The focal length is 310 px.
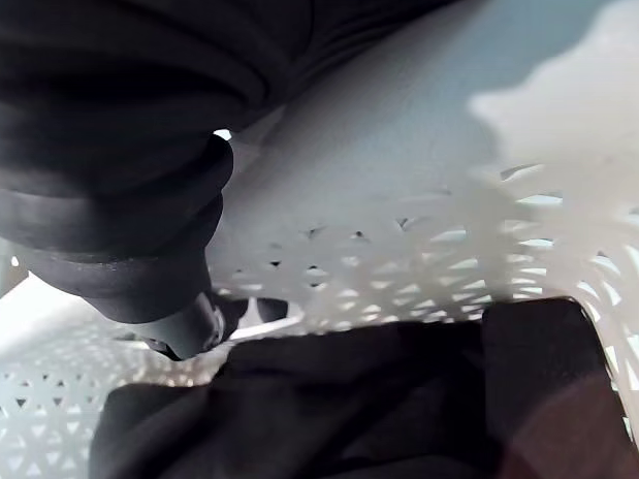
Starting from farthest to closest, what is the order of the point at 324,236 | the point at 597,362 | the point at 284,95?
the point at 597,362, the point at 324,236, the point at 284,95

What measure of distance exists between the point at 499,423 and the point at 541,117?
10.2 centimetres

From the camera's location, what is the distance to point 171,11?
0.035 metres

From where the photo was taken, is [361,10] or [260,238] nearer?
[361,10]

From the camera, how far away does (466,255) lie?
10.2 cm

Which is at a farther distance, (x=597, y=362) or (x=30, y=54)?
(x=597, y=362)

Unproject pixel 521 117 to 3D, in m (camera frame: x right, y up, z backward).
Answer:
(0.041, 0.025, -0.065)

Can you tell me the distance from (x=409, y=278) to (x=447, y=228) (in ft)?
0.098

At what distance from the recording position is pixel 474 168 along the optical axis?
7.4 centimetres

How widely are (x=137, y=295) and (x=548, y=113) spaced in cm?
9.3

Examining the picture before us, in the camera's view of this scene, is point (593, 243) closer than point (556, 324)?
Yes

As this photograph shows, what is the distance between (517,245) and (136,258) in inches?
4.10

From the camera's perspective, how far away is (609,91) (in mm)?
60

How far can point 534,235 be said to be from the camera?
3.70 inches

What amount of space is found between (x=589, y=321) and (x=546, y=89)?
0.343ft

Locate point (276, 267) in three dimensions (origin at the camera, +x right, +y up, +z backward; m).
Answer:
(-0.015, -0.010, -0.106)

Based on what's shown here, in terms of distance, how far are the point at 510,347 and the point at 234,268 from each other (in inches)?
4.31

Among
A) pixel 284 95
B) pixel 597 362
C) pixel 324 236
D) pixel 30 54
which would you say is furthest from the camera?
pixel 597 362

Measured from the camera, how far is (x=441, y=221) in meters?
0.086

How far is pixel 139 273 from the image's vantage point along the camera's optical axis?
63mm

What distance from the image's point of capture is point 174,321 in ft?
0.285

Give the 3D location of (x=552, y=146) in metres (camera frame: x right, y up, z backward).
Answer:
(0.051, 0.020, -0.070)

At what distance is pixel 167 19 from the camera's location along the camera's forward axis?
0.117 ft
